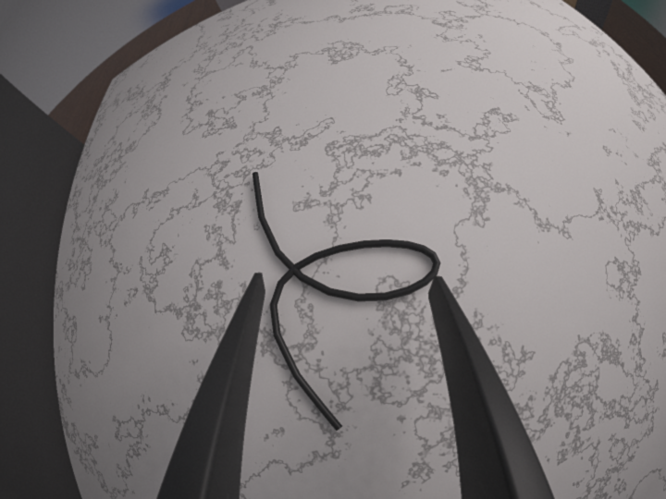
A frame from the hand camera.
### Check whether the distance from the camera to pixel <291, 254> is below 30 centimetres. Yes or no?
Yes

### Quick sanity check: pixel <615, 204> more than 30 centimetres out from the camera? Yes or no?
No

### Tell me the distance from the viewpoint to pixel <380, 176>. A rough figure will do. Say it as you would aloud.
Eighteen centimetres

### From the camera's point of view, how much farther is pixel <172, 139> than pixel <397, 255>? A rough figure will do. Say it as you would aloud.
Eight centimetres

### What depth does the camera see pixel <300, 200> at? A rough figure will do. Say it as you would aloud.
Nineteen centimetres

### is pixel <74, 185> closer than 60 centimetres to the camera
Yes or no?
Yes

